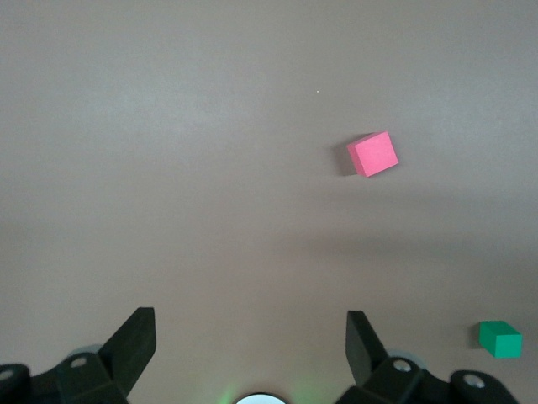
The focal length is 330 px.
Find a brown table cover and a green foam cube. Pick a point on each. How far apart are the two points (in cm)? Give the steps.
Brown table cover: at (211, 168), depth ≈ 61.6 cm
Green foam cube: at (500, 338), depth ≈ 62.3 cm
Difference in the image plane ≈ 64.4 cm
Depth difference = 62.3 - 61.6 = 0.7 cm
Distance = √(difference in the image plane² + depth difference²) = √(64.4² + 0.7²) = 64.4 cm
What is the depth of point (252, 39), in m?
0.574
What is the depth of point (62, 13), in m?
0.568
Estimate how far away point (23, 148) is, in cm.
61.1
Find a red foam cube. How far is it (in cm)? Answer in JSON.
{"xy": [373, 154], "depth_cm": 55.5}
